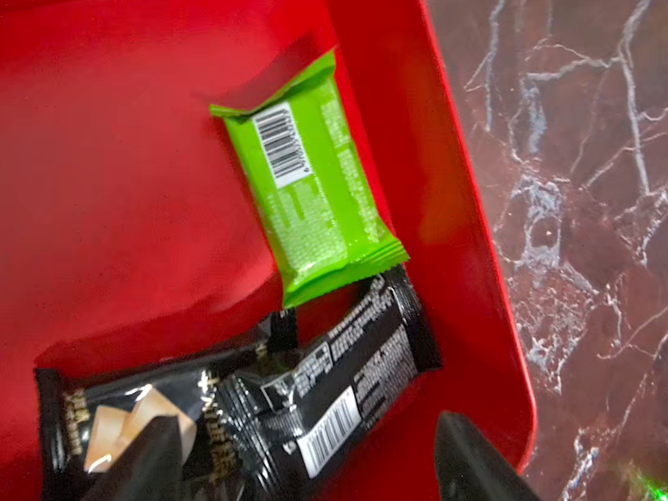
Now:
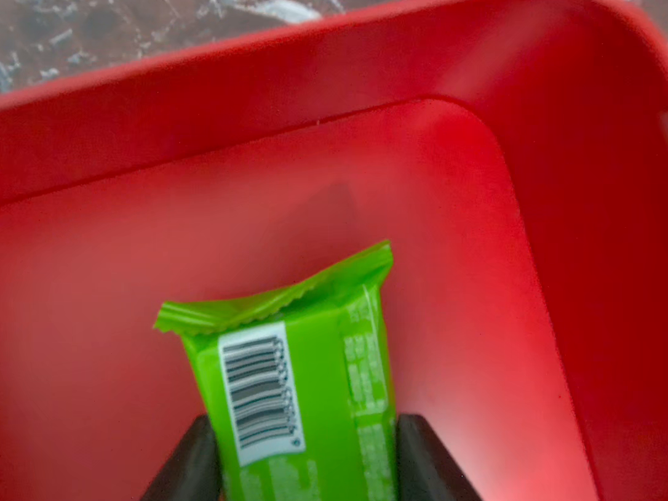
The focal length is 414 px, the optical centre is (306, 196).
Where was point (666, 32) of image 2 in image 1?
out of view
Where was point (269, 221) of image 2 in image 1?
[177, 45]
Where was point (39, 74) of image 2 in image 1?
out of view
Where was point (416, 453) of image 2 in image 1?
on the gripper
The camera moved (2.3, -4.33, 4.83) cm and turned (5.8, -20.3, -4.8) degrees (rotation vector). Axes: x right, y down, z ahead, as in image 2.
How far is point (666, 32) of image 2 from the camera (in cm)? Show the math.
Match in image 1: out of view, so can't triangulate
Depth ≈ 12.4 cm
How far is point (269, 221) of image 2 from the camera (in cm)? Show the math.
Match in image 1: (177, 45)
Lens distortion: small, but non-square pixels can throw off triangulation
Depth ≈ 11.4 cm
